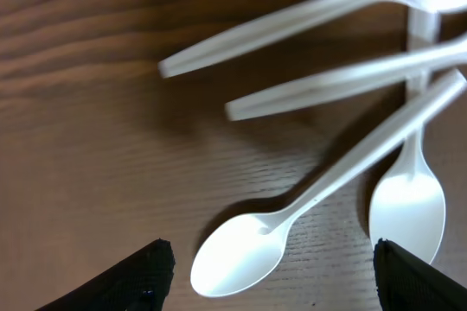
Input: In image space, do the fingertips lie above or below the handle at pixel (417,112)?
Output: below
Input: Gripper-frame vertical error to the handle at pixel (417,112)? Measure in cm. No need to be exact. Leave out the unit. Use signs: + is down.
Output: -4
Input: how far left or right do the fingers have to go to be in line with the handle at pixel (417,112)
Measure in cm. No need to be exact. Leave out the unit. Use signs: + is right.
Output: 7
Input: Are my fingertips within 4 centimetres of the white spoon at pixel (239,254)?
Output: nope
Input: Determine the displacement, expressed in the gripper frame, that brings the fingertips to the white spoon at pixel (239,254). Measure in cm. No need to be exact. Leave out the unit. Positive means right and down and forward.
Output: -2, 4, 4
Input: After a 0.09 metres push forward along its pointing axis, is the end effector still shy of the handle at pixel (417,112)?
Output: nope
